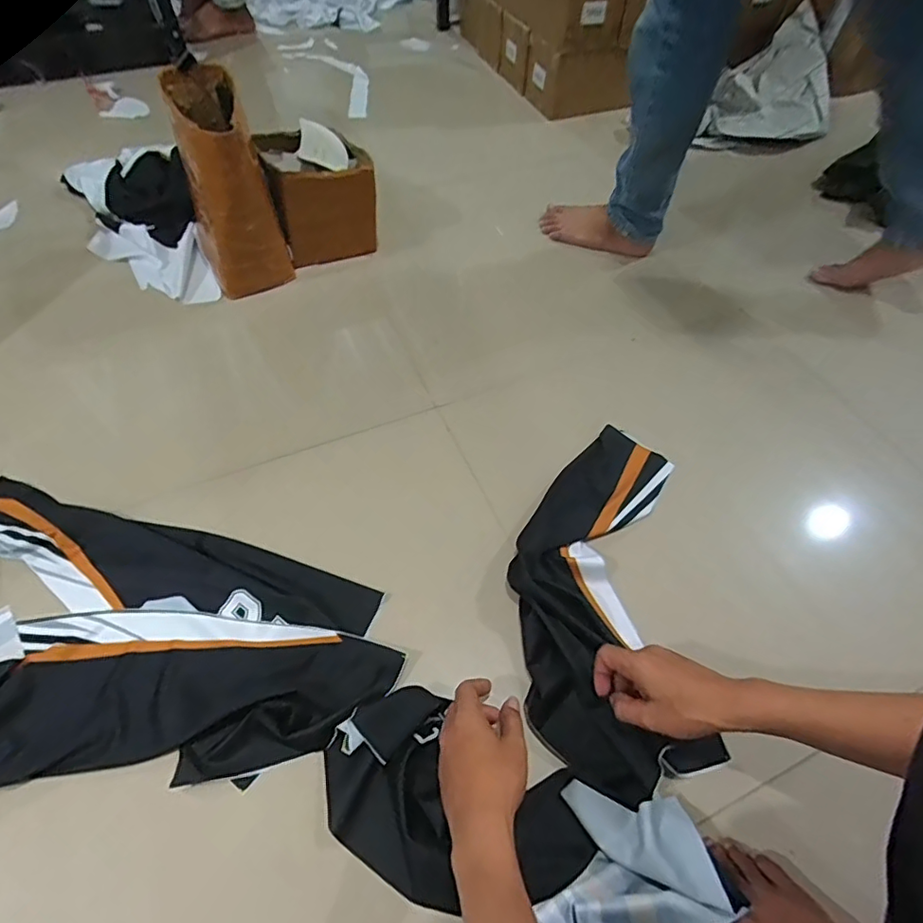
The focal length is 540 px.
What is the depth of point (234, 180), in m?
0.85
